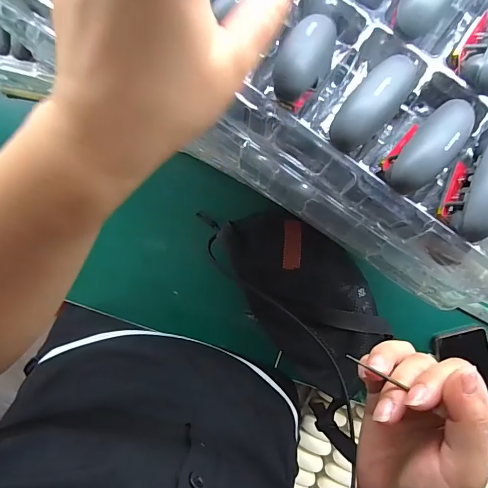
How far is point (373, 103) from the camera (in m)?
0.22
